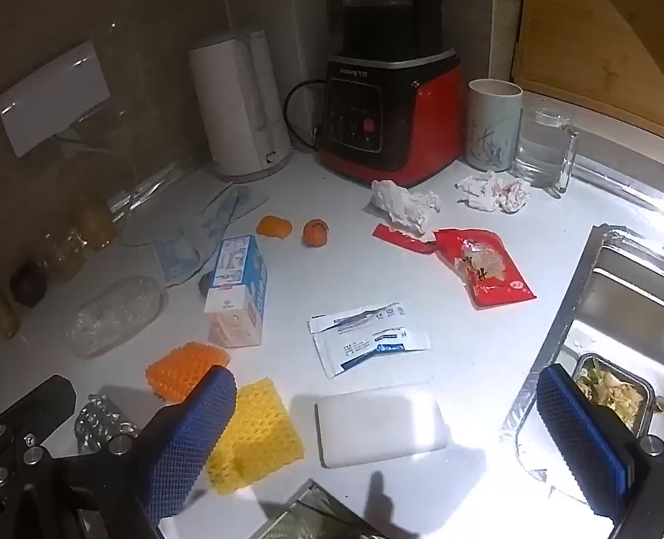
How far does the camera sit from the point at (93, 255)? Answer in cm.
54.5 cm
How far is the point at (204, 496) from where the picture was taken? Answer in cm.
26.3 cm
The point at (362, 393) — depth? Answer in cm.
29.6 cm
As seen in the photo, which lies farther from the camera: the point at (525, 298) or the point at (609, 90)?
The point at (609, 90)
What's the length of the vector from the point at (93, 255) to the point at (609, 90)? Answer in cm.
96.9 cm
The point at (604, 530) closer than 10 cm to the lens? Write 1 for yes and 0 for no.
0
From the camera, how far is the point at (339, 534)? Answer in cm.
23.1 cm
